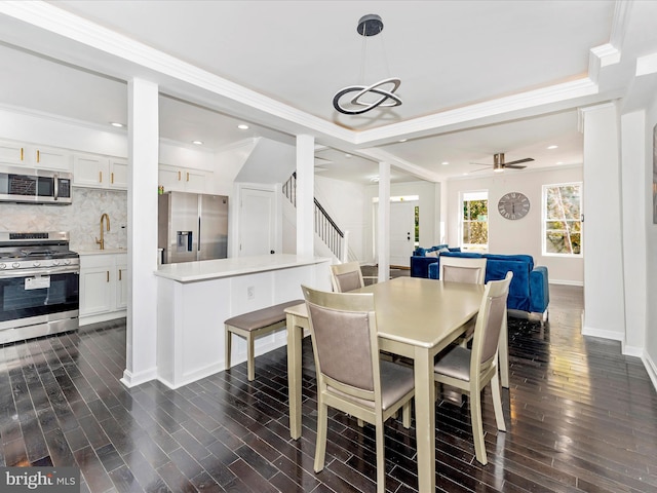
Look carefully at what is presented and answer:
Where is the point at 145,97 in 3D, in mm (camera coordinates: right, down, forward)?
(-1543, -1257, 2742)

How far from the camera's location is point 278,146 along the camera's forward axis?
206 inches

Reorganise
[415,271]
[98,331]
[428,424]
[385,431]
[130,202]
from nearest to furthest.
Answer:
[428,424] → [385,431] → [130,202] → [98,331] → [415,271]

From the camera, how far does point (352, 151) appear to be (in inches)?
210

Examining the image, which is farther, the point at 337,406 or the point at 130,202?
the point at 130,202

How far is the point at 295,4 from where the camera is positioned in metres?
2.09

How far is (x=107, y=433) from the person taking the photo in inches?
80.3

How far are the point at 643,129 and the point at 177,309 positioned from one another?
15.1ft

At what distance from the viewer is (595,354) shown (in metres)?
3.27

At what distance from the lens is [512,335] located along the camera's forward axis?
391 cm

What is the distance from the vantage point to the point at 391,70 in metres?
2.97

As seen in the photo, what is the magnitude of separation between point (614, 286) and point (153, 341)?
15.8ft

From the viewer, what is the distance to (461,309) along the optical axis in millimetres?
2043

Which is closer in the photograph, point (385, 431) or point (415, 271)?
point (385, 431)

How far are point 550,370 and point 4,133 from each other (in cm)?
625

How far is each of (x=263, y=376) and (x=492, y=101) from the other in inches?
148

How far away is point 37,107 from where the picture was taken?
3.79 meters

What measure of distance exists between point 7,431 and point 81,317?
2.38 m

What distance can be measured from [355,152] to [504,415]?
425 centimetres

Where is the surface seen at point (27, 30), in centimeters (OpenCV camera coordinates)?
(-193, -138, 208)

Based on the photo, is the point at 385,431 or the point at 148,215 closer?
the point at 385,431

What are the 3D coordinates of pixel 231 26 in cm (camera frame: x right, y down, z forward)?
(-69, -157, 233)

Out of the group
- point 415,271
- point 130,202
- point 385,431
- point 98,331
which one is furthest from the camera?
point 415,271
